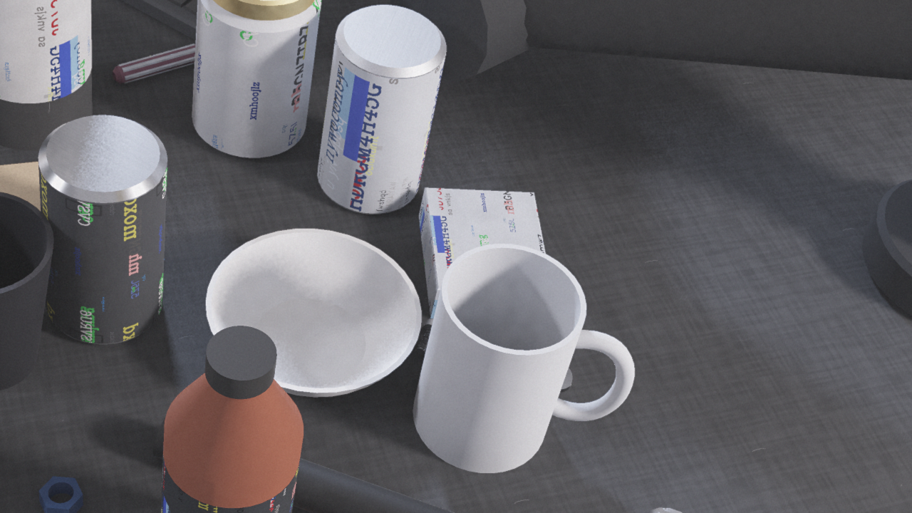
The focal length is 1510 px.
Seen from the camera, the surface at (342, 164) lies at a depth of 93 cm.
The Euclidean distance from the surface at (832, 331) to the nut seen at (59, 488) measures 48 cm.
The can seen at (380, 108) is at a depth of 89 cm.
The nut seen at (59, 488) is at a depth of 78 cm.
Ranking the bottle seen at (232, 433) and the bowl seen at (319, 308) by depth, the farther comes out as the bowl.
